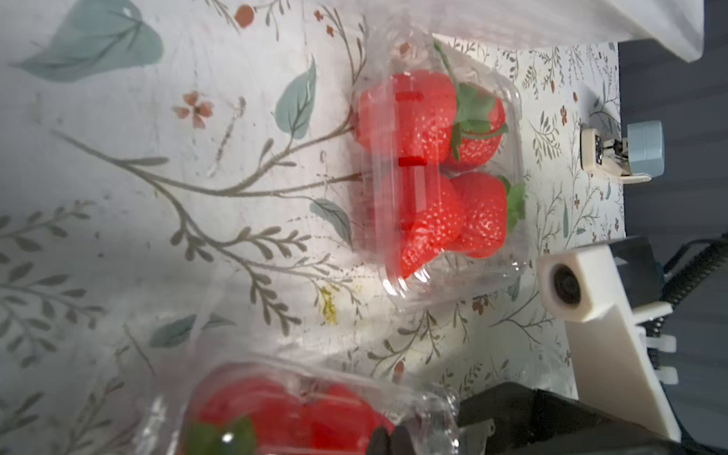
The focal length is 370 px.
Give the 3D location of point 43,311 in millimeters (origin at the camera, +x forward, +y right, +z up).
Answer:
(95, -78, -19)

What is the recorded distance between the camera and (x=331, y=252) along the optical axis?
15.2 cm

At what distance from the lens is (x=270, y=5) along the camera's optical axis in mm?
137

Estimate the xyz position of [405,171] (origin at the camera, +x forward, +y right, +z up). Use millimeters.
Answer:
(135, 16, 19)

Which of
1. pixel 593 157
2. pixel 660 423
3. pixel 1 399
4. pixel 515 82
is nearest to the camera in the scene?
pixel 1 399

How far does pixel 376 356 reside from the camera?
6.59 inches

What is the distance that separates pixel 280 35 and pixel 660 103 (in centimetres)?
58.6

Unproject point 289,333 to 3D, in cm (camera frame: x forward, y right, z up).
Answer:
(13.8, -2.7, -3.7)

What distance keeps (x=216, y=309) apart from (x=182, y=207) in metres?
0.032

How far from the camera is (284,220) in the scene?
139mm

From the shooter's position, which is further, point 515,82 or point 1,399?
point 515,82

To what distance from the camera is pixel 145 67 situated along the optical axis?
111 mm

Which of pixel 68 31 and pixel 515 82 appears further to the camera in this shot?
pixel 515 82

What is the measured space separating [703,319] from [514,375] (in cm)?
41.3

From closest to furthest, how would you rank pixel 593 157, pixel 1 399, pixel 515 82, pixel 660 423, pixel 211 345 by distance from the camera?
pixel 1 399
pixel 211 345
pixel 660 423
pixel 515 82
pixel 593 157

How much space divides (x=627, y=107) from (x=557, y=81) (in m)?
0.308

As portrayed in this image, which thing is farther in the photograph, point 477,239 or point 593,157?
point 593,157

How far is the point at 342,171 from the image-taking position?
0.157 m

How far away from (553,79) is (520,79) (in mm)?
68

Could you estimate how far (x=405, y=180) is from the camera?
13.5cm

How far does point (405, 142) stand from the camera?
135mm

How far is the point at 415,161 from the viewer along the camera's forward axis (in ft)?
0.448

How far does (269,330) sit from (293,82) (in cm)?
8.7
